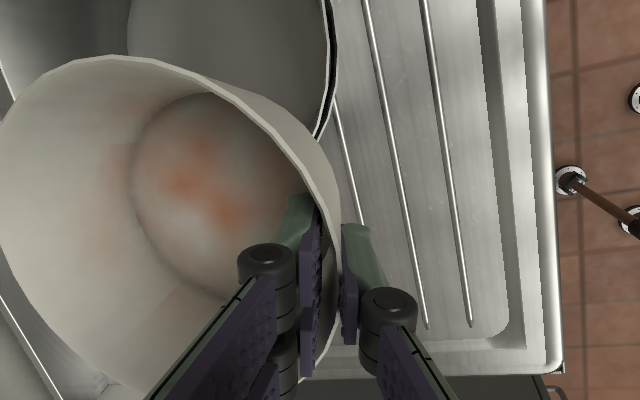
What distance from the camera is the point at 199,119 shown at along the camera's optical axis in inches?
6.62

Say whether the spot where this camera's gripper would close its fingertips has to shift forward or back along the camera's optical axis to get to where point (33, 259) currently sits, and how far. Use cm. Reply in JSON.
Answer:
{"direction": "forward", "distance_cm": 2.2}

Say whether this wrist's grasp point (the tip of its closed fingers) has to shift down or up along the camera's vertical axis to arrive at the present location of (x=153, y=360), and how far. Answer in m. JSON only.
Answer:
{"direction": "down", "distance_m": 0.051}

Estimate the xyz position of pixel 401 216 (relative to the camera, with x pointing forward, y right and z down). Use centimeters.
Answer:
(35.3, 8.1, 1.6)

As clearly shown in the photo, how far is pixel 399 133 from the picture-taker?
1.069 feet

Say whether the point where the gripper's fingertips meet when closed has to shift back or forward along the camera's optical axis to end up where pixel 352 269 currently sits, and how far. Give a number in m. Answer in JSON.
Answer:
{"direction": "back", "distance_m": 0.021}

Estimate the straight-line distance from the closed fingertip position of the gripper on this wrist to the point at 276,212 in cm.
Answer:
5.4

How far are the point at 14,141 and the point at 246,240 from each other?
0.332 feet

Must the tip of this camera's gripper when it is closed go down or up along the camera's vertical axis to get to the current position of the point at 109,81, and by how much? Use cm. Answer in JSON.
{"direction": "up", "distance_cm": 6.5}

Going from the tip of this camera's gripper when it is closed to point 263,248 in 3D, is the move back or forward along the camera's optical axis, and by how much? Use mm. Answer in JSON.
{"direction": "back", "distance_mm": 38}

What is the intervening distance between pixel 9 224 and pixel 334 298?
0.13 m

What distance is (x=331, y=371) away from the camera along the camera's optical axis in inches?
17.07

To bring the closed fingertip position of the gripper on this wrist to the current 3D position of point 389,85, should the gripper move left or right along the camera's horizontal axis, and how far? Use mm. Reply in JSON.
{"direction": "right", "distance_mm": 58}

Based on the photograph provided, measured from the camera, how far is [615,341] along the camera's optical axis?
129.3cm

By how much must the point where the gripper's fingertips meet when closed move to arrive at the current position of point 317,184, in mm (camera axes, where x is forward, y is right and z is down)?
(-22, -4, -28)

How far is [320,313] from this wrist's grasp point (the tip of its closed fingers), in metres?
0.03

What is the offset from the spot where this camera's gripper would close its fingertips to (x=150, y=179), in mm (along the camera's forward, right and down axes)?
(55, -92, -34)

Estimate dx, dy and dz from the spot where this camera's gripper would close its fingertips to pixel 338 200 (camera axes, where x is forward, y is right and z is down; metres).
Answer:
(0.020, 0.004, -0.023)

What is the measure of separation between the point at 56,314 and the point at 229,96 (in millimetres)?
132

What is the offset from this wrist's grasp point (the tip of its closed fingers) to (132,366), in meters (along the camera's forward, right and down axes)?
(0.031, -0.088, 0.052)
